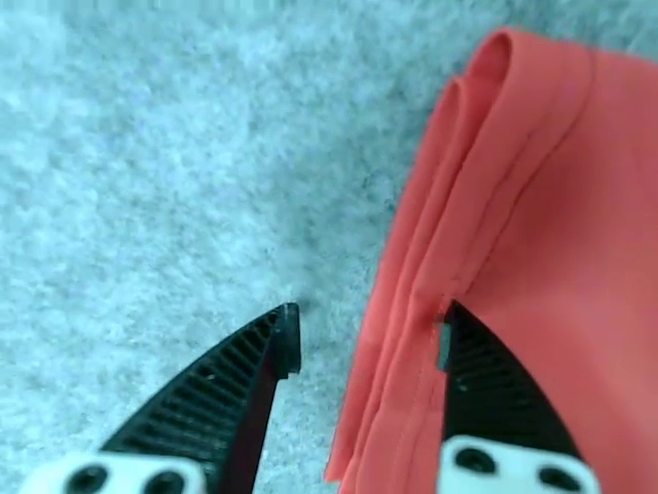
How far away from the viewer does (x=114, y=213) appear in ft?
0.42

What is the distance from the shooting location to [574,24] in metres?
0.11

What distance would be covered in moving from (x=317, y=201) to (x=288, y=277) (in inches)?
1.03

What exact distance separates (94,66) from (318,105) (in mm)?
53

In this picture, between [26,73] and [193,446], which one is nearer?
[193,446]

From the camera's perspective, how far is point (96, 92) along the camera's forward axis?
11.2cm

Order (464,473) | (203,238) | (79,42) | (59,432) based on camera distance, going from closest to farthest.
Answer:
(464,473)
(79,42)
(203,238)
(59,432)

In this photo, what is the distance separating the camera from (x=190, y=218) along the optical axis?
0.13 metres

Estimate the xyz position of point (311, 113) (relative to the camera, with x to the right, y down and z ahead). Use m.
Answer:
(-0.001, -0.032, 0.116)

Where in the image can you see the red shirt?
[545,206]

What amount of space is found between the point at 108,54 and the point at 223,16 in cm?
2.8

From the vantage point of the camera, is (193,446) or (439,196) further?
(439,196)

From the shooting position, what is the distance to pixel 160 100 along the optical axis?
0.372 ft

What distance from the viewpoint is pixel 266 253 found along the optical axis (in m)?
0.14

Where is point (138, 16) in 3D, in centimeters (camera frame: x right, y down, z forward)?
(-4.0, -5.0, 10.4)

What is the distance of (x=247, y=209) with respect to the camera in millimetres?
129

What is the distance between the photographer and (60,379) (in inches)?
6.20

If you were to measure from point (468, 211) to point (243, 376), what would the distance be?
2.61 inches
